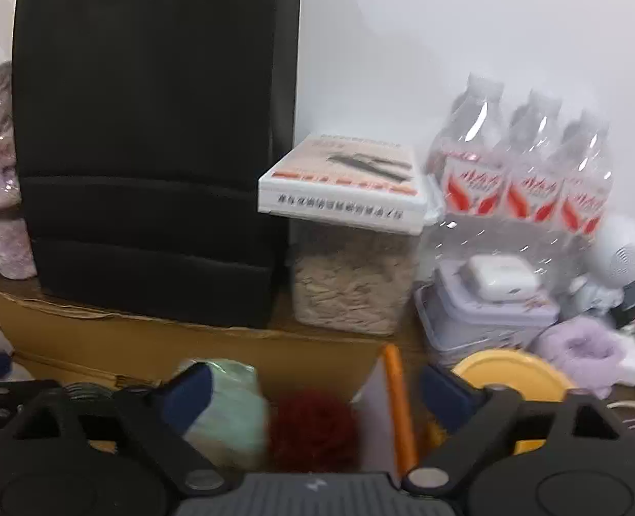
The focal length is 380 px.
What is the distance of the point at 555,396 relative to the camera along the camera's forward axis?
179 millimetres

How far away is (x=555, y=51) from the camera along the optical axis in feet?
0.88

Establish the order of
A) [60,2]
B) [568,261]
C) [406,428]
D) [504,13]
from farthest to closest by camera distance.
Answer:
[568,261] > [504,13] > [60,2] > [406,428]

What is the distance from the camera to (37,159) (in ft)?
0.86

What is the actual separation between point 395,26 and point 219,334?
0.29 meters

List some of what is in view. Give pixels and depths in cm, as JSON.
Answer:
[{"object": "yellow mug", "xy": [510, 372], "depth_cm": 19.3}, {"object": "white book", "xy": [346, 187], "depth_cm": 21.4}]

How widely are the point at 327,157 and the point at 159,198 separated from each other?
129mm

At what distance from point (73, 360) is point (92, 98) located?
0.20m

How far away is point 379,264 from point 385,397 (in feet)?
0.39

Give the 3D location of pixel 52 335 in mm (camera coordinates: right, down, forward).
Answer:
(-194, 54, 227)

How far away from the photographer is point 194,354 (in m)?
0.23

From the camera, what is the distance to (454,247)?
32.2 centimetres

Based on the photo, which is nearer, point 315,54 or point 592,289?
point 315,54

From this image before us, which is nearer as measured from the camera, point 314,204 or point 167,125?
point 314,204

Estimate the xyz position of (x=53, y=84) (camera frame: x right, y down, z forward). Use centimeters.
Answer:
(-21.1, -14.1, 22.9)

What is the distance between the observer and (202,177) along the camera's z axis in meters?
0.26

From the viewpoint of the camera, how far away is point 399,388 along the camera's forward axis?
7.35 inches

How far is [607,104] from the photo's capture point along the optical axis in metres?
0.28
